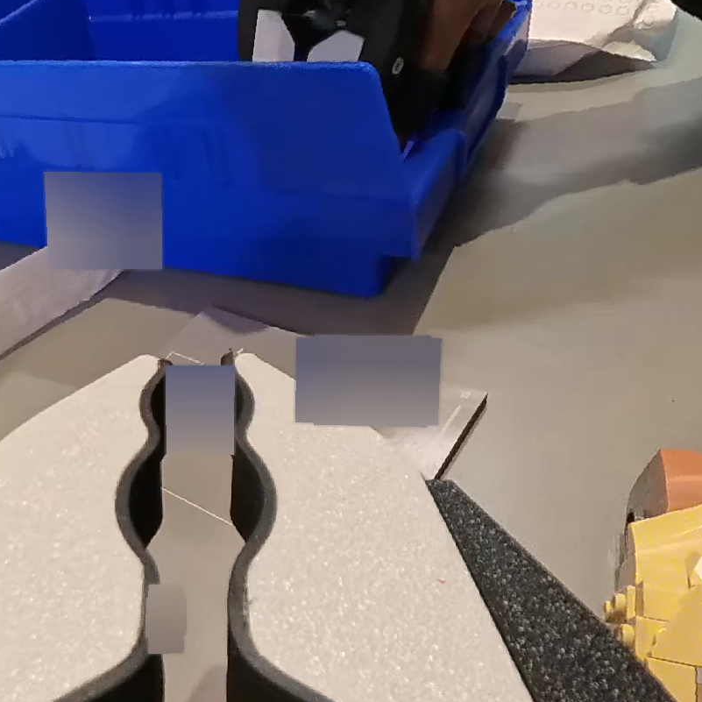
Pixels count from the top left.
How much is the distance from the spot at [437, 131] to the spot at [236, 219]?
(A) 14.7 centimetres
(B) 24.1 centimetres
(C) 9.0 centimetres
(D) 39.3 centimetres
C
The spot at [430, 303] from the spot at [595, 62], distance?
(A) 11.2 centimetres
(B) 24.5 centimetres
B
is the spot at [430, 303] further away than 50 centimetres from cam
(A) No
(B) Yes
A
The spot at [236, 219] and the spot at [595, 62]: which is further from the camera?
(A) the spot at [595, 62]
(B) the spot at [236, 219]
A
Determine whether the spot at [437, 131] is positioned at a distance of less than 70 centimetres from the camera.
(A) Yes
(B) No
A
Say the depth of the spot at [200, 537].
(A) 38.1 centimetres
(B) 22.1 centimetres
B
